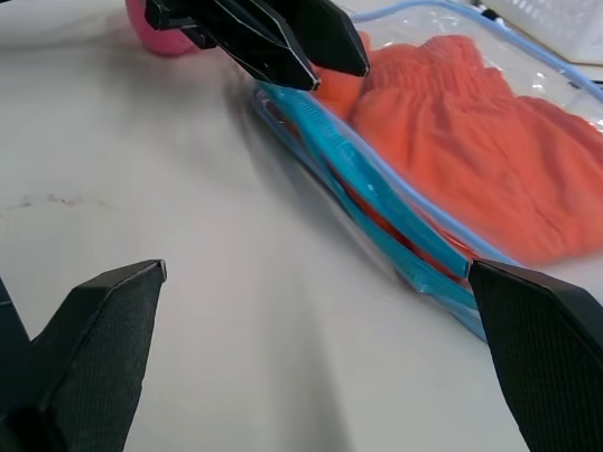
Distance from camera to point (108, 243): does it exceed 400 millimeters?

No.

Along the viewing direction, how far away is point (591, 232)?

234 millimeters.

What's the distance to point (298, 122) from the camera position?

232 millimeters.

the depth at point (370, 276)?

196 millimeters.

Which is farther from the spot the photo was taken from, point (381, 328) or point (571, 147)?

Point (571, 147).

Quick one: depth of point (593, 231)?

235 millimeters.

